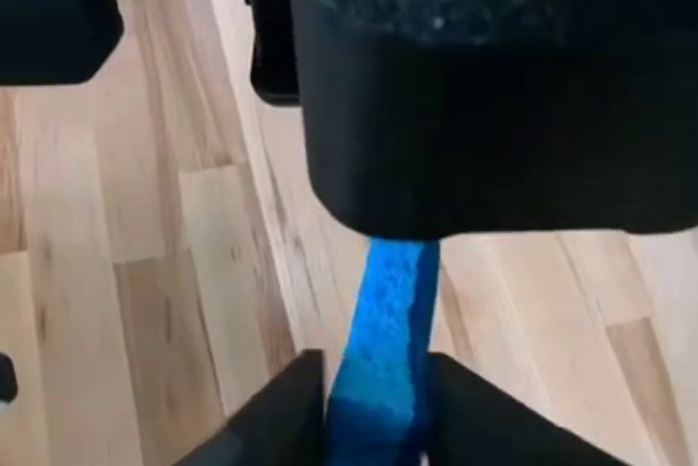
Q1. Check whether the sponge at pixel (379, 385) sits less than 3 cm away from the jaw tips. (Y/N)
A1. Y.

